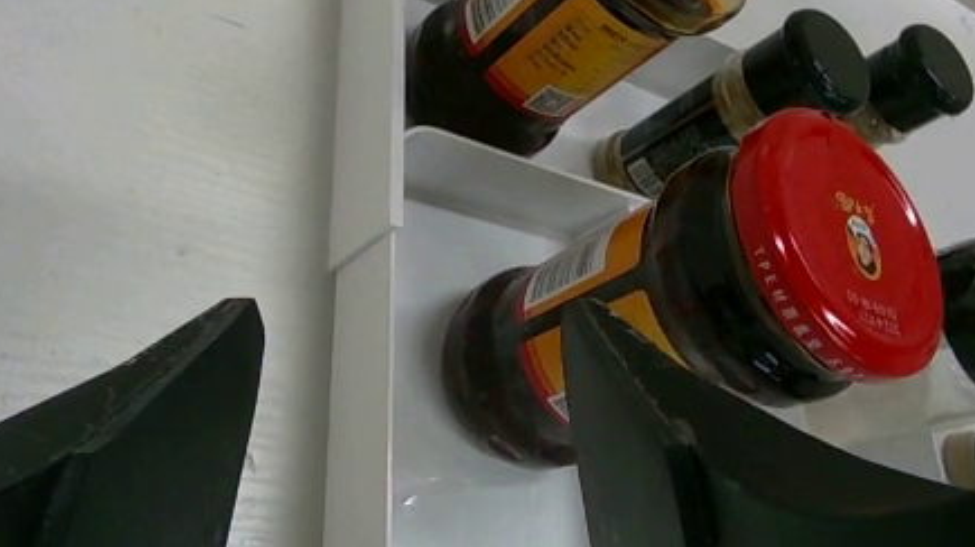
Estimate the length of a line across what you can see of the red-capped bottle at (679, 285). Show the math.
Real size: about 13.8 cm
Edge pixels: (443, 346), (919, 224)
Size in pixels = sqrt((919 - 443)^2 + (346 - 224)^2) = 491 px
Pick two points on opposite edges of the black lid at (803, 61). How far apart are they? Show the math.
Real size: about 4.5 cm
Edge pixels: (743, 61), (866, 61)
Size in pixels = 866 - 743 = 123 px
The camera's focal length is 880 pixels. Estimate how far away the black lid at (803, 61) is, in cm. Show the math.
Distance from the camera = focal length * real size / size in pixels = 880 * 4.5 / 123 = 32.2 cm
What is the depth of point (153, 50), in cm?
28.0
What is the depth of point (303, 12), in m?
0.321
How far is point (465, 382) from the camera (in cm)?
27.0
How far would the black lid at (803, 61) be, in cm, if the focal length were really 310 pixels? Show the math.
Distance from the camera = focal length * real size / size in pixels = 310 * 4.5 / 123 = 11.3 cm
